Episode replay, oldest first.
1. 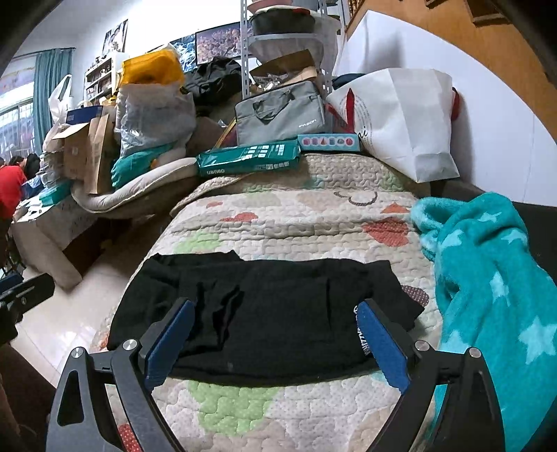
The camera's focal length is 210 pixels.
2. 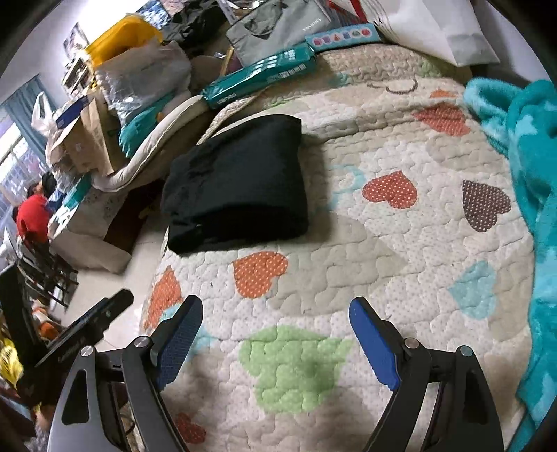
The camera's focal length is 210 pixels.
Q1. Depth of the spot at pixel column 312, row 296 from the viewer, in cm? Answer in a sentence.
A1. Relative to the camera, the spot at pixel column 312, row 296 sits at a depth of 18.4 cm.

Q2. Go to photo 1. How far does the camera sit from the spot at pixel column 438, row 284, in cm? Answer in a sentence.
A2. The scene depth at the spot at pixel column 438, row 284 is 24.5 cm.

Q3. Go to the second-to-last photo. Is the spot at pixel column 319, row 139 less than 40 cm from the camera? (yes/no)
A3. no

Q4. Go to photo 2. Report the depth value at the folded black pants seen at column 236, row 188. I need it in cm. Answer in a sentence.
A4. From the lens, the folded black pants seen at column 236, row 188 are about 21.3 cm away.

